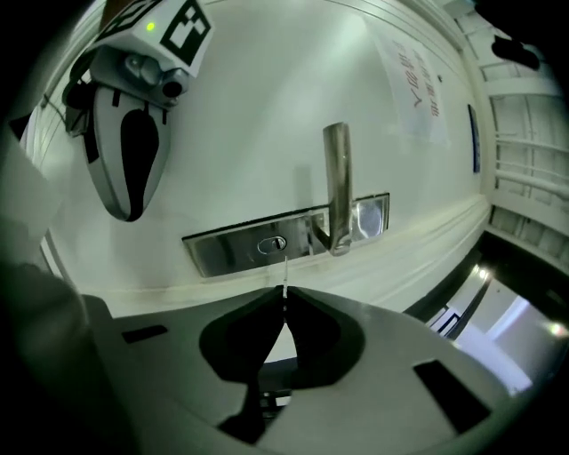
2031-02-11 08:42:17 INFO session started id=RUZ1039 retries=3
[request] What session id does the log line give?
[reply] The session id is RUZ1039.
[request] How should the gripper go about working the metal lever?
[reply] Grip it near its free end and turn it gently about its pivot, without forcing it if it's locked.
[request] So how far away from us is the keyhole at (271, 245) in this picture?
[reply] 184 millimeters
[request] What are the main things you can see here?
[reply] A white door, a metal lever on a plate, a key in a lock, a paper sign, and gripper parts
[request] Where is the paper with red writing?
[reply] It is stuck on the white door, off to one side of the metal lever.
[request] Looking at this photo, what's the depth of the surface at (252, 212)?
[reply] 176 millimeters
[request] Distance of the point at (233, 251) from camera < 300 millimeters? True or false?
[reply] true
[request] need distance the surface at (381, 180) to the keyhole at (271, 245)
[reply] 204 millimeters
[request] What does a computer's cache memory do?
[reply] It keeps recently or often used data close at hand so the processor can get to it faster.
